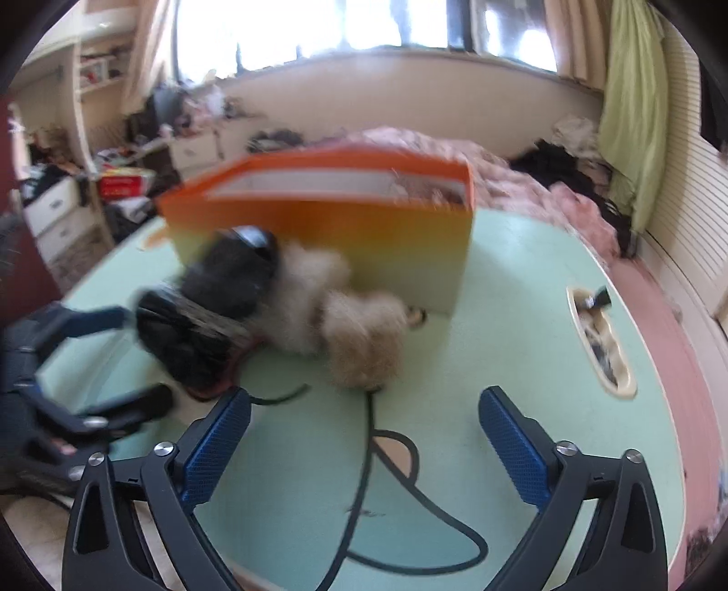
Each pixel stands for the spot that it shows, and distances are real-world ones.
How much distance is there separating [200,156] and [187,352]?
1556mm

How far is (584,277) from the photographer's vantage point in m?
0.24

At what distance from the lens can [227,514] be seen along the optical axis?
0.11 metres

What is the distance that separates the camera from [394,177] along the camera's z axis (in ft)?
0.88

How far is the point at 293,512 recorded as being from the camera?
4.35 inches

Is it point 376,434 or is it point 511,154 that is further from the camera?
point 511,154

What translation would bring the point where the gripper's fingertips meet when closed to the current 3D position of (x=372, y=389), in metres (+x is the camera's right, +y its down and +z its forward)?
(0.005, 0.005, 0.031)

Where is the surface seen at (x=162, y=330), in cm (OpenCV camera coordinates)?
(-11.2, 0.6, 12.9)

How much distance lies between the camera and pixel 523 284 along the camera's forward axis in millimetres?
231

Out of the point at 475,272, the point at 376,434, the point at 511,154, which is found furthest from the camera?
the point at 511,154

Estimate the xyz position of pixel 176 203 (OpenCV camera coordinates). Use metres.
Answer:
(-0.155, -0.096, 0.183)

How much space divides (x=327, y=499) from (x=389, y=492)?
1.21 inches

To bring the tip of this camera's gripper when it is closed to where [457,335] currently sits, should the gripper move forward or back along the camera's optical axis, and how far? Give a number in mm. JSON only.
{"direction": "forward", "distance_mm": 61}

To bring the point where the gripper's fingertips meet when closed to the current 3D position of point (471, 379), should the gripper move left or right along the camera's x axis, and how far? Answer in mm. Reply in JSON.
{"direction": "right", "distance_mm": 67}

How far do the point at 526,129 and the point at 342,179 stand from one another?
135.0 centimetres

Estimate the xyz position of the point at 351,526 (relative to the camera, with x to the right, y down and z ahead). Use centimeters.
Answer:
(-0.5, 9.7, 10.6)

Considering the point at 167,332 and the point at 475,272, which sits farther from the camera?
the point at 475,272

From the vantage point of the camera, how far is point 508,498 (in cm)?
10.8

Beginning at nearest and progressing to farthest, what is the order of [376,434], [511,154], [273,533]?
1. [273,533]
2. [376,434]
3. [511,154]

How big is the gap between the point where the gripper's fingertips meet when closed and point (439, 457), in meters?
0.05

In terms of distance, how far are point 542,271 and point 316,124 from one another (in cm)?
148.4

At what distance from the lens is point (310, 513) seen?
11.0cm

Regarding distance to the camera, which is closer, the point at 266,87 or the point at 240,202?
the point at 240,202

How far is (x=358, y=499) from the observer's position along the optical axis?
4.56 inches

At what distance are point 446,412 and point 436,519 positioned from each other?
0.203ft

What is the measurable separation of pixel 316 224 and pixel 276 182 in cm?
18.3

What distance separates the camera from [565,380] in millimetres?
155
